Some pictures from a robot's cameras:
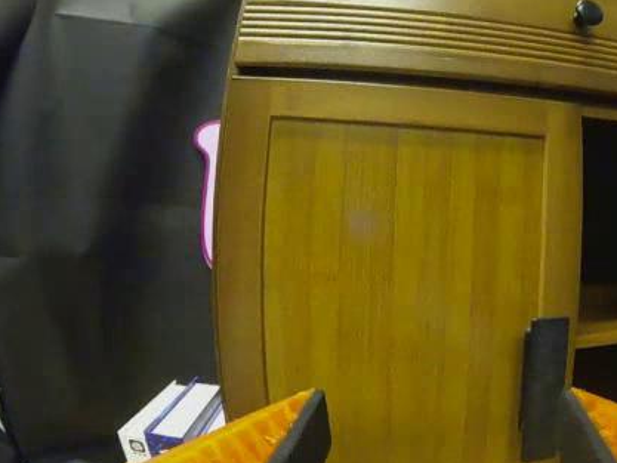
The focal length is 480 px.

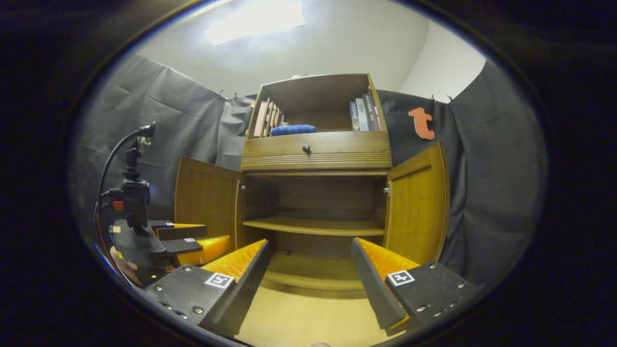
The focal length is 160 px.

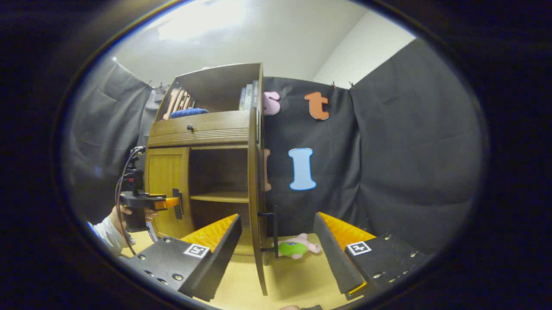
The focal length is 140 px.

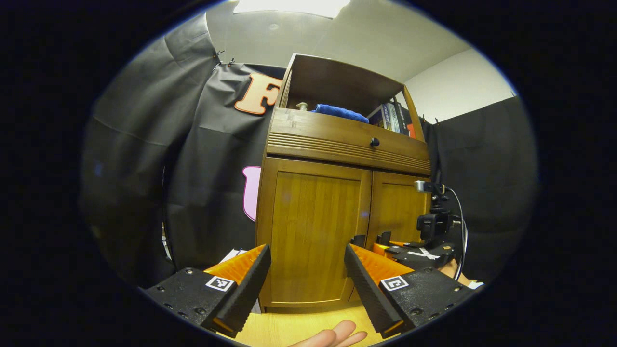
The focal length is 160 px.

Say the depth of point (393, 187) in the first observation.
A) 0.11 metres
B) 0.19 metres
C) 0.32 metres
C
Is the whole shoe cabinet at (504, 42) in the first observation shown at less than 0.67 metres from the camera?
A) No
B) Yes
B
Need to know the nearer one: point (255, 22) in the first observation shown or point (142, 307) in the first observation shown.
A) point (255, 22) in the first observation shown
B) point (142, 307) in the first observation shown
A
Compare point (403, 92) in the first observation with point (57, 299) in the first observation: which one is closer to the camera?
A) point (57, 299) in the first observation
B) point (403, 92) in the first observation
B
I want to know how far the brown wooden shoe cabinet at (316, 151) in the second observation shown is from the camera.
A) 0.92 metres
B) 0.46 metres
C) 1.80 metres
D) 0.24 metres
B
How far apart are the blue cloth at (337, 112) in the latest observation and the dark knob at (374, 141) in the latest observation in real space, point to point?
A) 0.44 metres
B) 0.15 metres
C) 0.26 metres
B
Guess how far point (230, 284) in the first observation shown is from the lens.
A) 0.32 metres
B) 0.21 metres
A
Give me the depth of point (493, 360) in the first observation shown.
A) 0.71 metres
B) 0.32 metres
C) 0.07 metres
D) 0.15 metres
B
